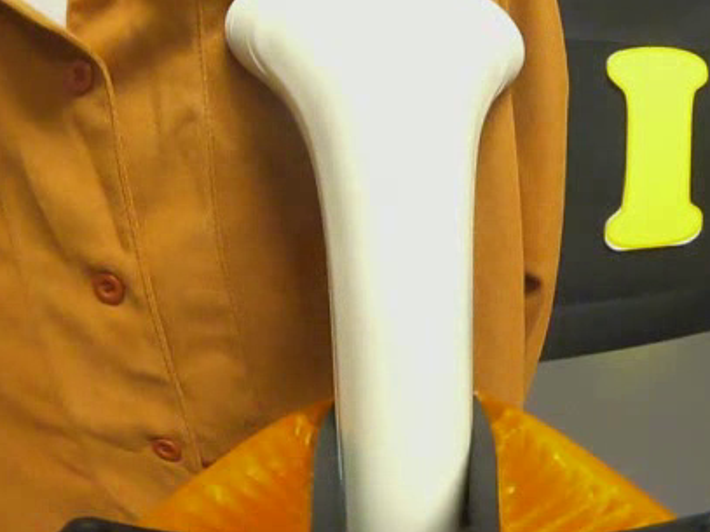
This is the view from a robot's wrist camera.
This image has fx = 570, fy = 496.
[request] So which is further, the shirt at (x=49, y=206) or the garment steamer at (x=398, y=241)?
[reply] The shirt
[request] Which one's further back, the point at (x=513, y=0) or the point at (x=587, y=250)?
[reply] The point at (x=587, y=250)
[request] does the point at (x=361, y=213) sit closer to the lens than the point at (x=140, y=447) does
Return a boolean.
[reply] True
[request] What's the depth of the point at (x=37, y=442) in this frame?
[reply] 24.2cm
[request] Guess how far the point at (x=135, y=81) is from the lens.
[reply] 19.7cm
